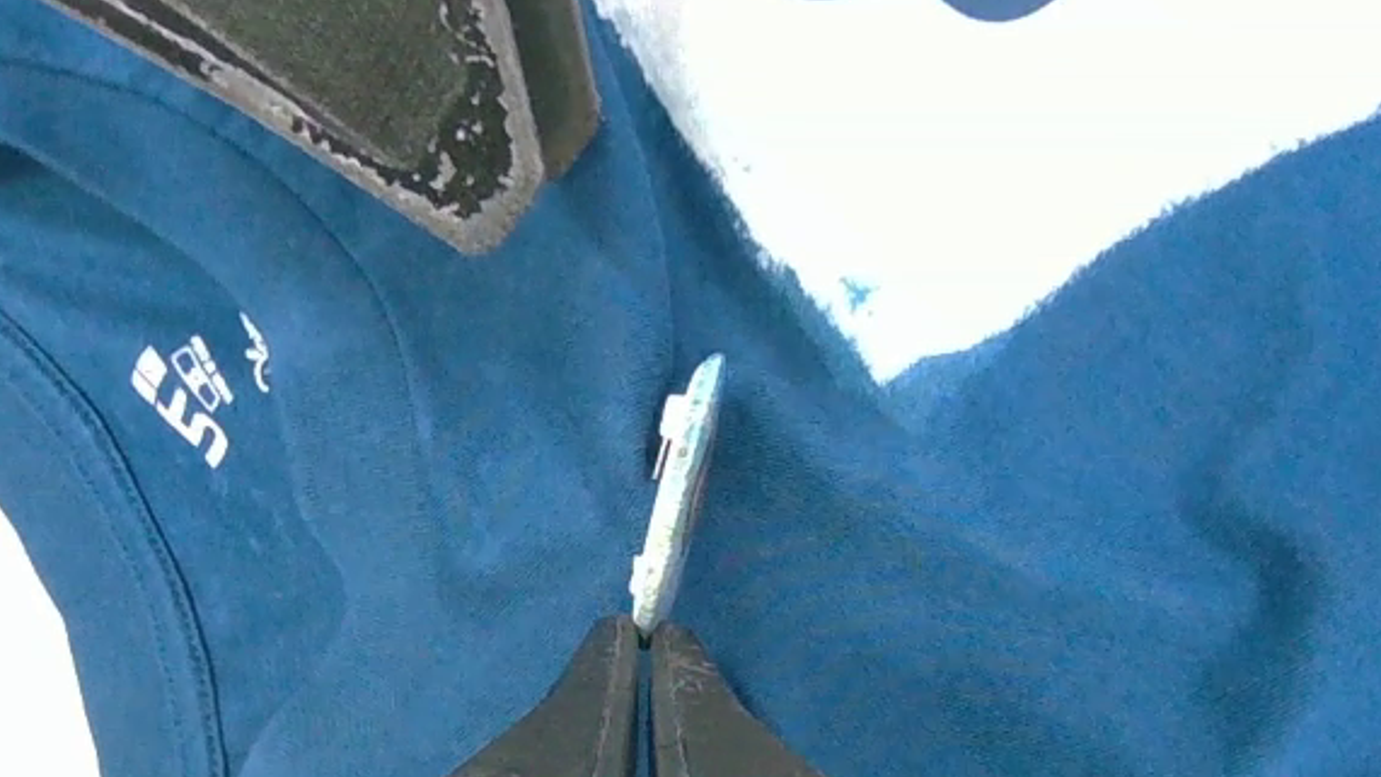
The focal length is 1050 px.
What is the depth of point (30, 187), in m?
0.195
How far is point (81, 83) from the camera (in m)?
0.191
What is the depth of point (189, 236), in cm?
18.5
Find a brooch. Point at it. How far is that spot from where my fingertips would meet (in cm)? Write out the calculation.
Where the fingertips would meet: at (640, 650), depth ≈ 14.9 cm
Brooch: at (680, 487), depth ≈ 15.3 cm
Ahead = object depth - fingertip depth = 15.3 - 14.9 = 0.4 cm
Right of the fingertips ≈ 0.6 cm
Down from the fingertips ≈ -2.3 cm
Total distance = sqrt(ahead^2 + right^2 + down^2) = sqrt(0.4^2 + 0.6^2 + (-2.3)^2) = 2.4 cm
